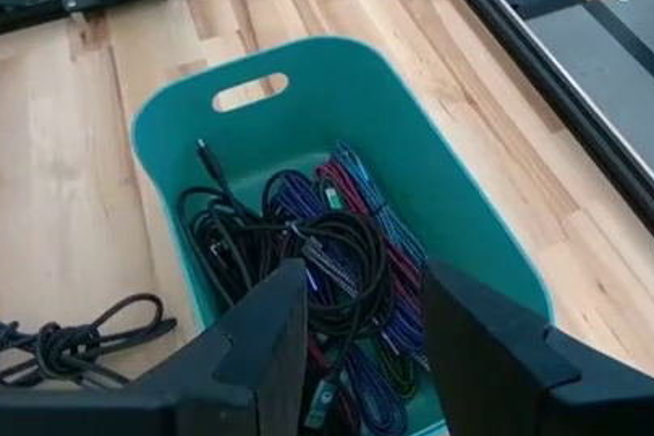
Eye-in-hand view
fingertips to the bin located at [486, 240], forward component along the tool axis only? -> Around 192 mm.
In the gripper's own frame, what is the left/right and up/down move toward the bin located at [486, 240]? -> Right by 90 mm; down by 86 mm.
